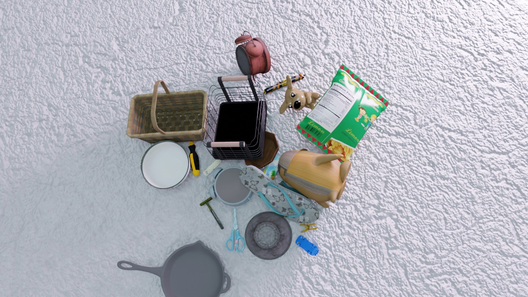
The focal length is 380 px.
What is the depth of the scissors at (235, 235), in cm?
116.7
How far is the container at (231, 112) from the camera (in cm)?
114.8
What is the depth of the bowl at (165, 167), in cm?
119.6
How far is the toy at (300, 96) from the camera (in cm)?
119.3
